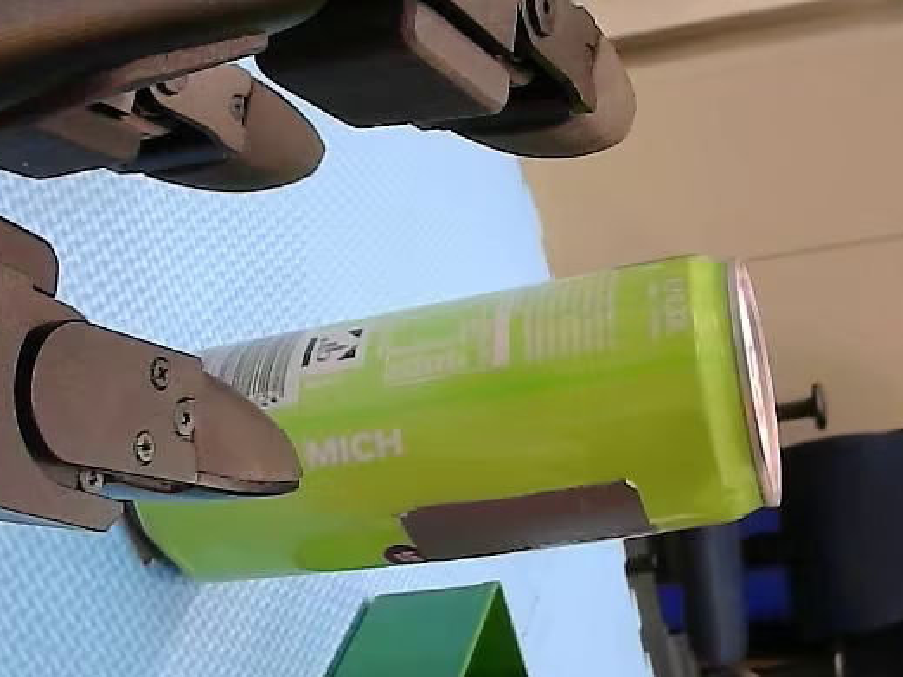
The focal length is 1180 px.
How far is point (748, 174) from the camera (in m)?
2.377
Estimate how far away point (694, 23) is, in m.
2.425
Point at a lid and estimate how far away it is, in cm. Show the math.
Location: (760, 404)
Edges: (734, 261), (777, 504)
Apparent size = √((777 - 734)² + (504 - 261)²) = 247 px
True size ≈ 5.1 cm
Depth = focal length · true size / apparent size = 1180 · 5.1 / 247 = 24.4 cm
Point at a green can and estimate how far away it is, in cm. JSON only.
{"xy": [590, 407], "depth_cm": 22.2}
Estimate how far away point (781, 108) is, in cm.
233.3
